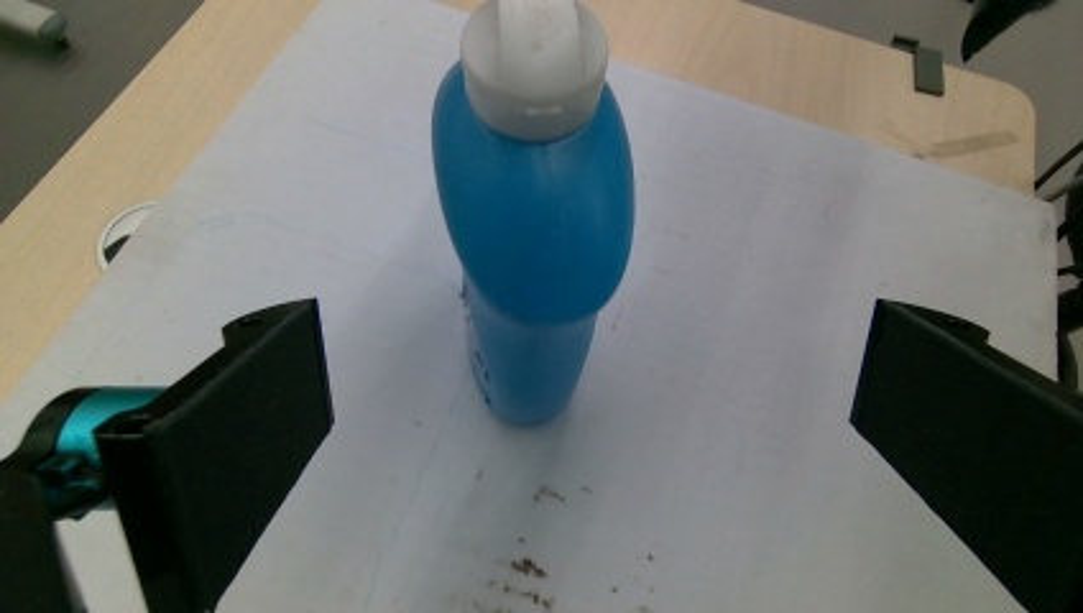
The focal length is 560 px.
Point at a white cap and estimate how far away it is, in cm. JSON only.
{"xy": [535, 47], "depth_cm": 11.2}
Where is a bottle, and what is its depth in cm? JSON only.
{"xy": [532, 151], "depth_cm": 12.8}
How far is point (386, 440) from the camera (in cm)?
26.9
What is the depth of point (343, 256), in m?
0.306
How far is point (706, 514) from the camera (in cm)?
26.3
